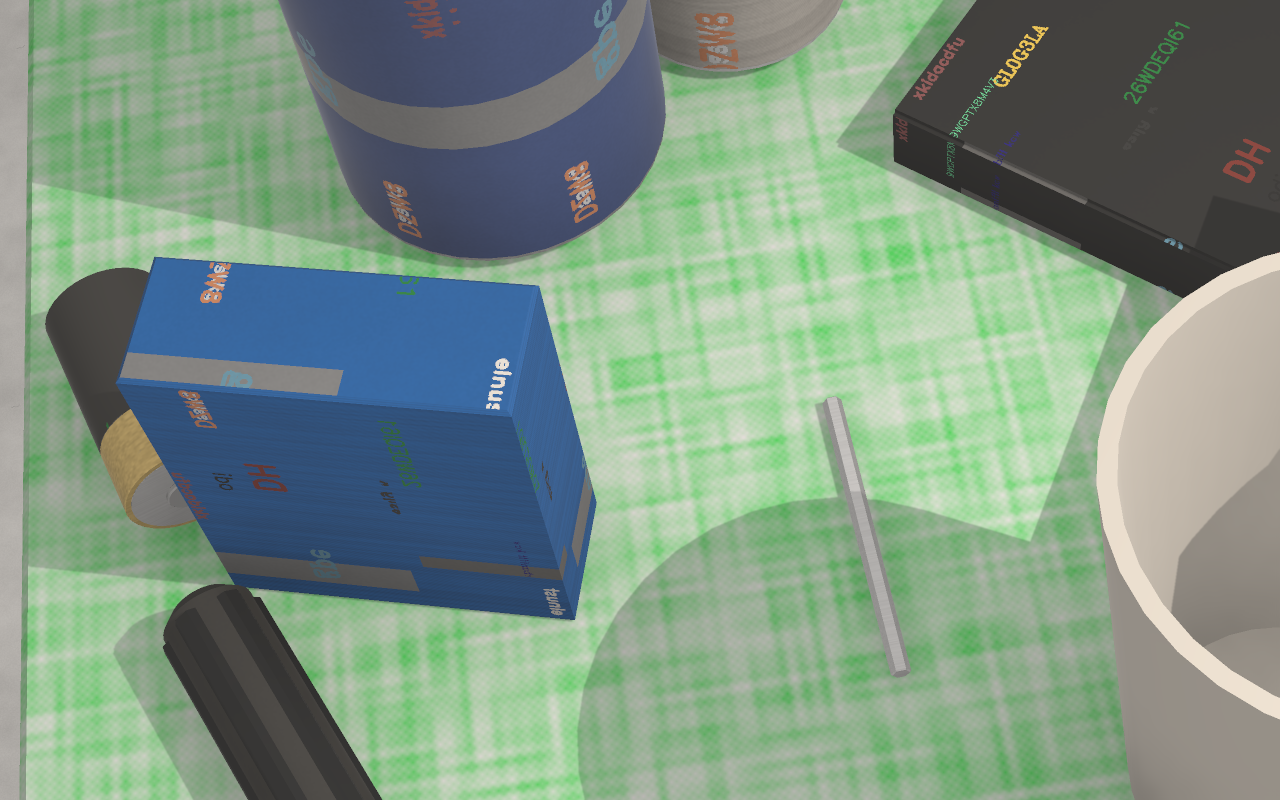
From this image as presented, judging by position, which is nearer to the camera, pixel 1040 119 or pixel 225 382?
pixel 225 382

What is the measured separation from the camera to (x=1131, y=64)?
494 millimetres

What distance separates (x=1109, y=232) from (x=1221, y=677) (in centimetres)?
17.5

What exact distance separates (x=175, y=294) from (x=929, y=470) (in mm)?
156

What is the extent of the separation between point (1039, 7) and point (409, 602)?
7.32 inches

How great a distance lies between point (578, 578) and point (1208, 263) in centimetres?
14.1

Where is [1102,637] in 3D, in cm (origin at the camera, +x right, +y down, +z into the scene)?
(8.9, 4.6, 44.9)

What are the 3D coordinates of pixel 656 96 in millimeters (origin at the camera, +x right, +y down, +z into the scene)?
(4, -65, 502)

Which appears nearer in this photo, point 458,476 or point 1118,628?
point 1118,628

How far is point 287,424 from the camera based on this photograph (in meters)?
0.407

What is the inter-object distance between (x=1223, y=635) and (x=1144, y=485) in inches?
3.16

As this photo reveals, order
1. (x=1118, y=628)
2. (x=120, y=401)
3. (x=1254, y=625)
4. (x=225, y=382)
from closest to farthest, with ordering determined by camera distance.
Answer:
(x=1118, y=628), (x=225, y=382), (x=1254, y=625), (x=120, y=401)

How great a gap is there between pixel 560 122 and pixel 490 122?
0.016m

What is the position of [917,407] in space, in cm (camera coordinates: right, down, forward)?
(5.7, 0.2, 47.8)

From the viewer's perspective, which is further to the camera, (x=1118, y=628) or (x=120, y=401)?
(x=120, y=401)

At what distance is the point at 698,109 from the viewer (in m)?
0.522

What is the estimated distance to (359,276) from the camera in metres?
0.408

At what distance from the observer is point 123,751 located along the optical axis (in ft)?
1.504

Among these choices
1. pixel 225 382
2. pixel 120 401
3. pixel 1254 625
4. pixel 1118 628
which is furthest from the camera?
pixel 120 401

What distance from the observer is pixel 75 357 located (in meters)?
0.480

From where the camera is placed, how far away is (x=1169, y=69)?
492 mm

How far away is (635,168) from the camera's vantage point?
1.647 ft

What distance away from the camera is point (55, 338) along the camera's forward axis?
0.486 m
